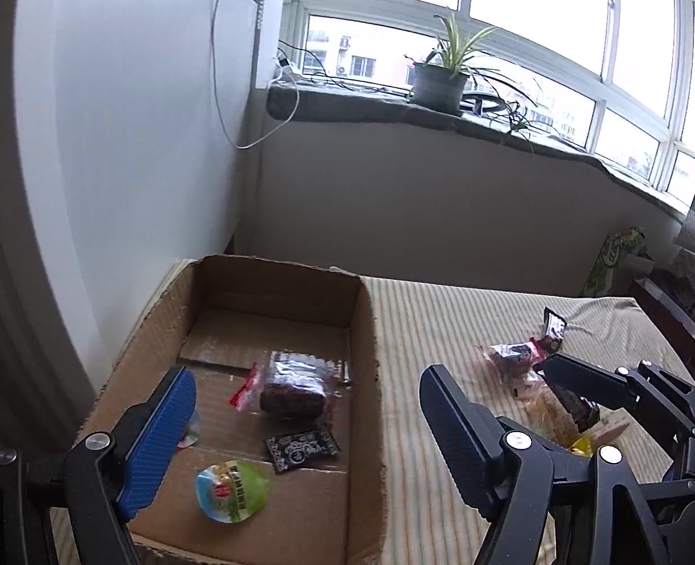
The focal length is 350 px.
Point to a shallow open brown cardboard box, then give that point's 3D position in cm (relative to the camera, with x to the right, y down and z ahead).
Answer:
[369,353], at (1.7, 5.3, 26.2)

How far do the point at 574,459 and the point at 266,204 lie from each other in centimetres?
82.6

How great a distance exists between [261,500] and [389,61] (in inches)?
61.35

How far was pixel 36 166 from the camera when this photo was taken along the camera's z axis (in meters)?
0.130

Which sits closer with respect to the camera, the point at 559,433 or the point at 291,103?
the point at 559,433

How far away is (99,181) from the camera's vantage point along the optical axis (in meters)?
0.212

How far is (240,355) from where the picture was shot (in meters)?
0.297

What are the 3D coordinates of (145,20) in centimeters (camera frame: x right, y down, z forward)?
(-16.8, -23.0, 20.6)

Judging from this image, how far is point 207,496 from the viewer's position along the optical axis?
16.7cm

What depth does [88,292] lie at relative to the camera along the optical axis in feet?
0.708

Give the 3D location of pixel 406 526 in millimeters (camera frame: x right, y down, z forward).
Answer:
(45, 166, 197)

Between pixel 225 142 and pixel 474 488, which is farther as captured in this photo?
pixel 225 142

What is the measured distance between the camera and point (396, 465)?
0.783 feet

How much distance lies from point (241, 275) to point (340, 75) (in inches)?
51.92

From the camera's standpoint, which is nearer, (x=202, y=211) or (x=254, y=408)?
(x=254, y=408)

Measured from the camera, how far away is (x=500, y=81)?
689mm

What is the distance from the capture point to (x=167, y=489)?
180 millimetres

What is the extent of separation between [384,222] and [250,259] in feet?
1.881

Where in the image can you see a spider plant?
[454, 55]
